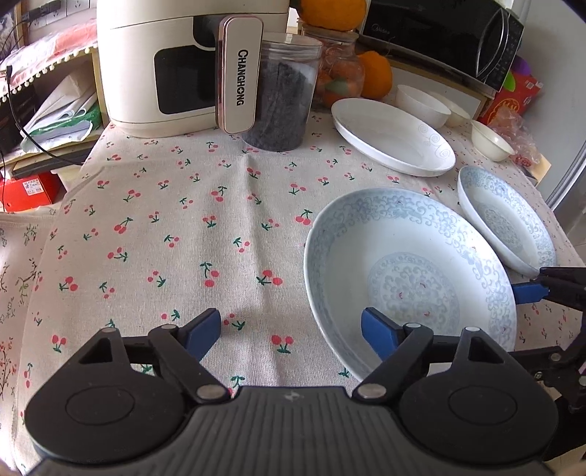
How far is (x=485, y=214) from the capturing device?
268 millimetres

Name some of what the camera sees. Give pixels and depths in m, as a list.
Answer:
- air fryer [176, 65]: 0.201 m

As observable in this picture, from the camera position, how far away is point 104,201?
0.658 ft

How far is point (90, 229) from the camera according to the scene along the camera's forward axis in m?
0.181

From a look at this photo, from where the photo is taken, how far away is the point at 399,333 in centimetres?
10.5

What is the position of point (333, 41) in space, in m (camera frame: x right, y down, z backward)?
(0.057, -0.280, -0.287)

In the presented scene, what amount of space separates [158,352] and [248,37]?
224 millimetres

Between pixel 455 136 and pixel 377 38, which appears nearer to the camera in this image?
pixel 377 38

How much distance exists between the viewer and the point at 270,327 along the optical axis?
16.0 cm

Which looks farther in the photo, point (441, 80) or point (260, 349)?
point (441, 80)

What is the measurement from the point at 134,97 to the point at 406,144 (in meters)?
0.341

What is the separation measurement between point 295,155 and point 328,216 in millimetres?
116

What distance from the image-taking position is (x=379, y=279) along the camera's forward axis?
0.186 meters

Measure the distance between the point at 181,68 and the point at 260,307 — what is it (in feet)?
0.759

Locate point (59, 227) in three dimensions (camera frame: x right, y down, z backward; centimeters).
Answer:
(-20.5, -1.9, -17.6)

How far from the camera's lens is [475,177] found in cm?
29.9

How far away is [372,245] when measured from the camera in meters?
0.204

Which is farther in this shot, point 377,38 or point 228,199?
point 377,38
